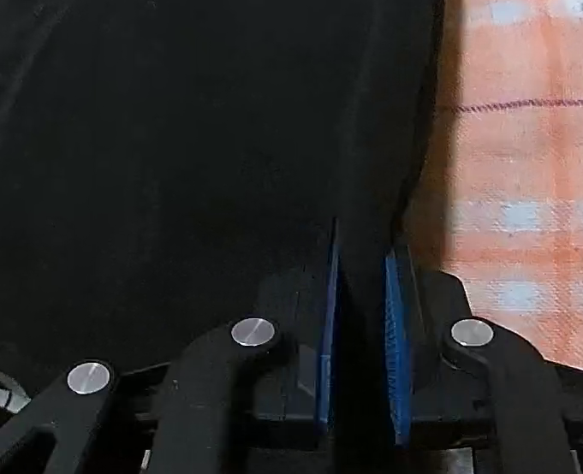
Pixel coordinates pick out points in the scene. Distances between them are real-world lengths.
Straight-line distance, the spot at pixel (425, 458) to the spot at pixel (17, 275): 144 millimeters.
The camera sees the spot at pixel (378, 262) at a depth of 109 millimeters.
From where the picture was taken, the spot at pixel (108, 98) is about 169 millimeters away.
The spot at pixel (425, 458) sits 106 millimeters from the camera.
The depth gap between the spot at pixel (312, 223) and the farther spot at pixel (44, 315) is 36 millimeters.
